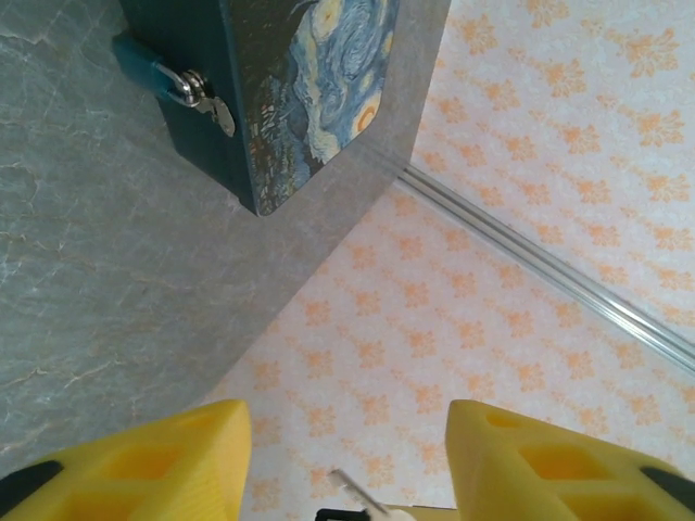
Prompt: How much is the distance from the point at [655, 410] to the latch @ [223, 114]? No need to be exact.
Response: Somewhere around 866mm.

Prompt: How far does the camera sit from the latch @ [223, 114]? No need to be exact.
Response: Its depth is about 196mm.

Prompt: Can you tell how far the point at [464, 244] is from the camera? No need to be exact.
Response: I'd say 844mm.

